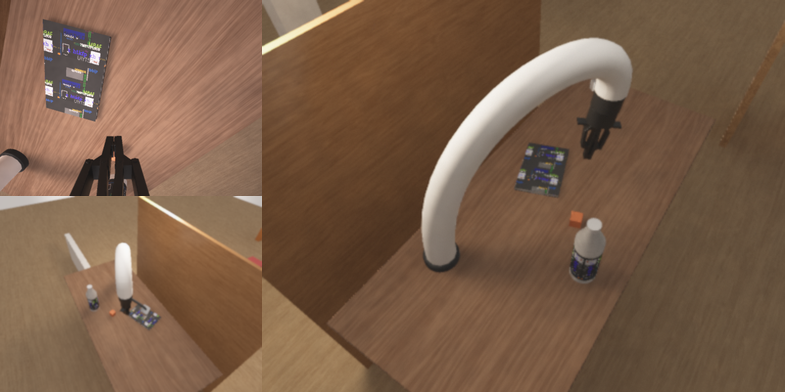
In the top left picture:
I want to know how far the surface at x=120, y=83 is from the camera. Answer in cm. roughly 25.0 centimeters
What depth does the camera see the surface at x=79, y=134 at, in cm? roughly 30.6 centimeters
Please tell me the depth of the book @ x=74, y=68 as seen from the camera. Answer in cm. roughly 23.3 centimeters
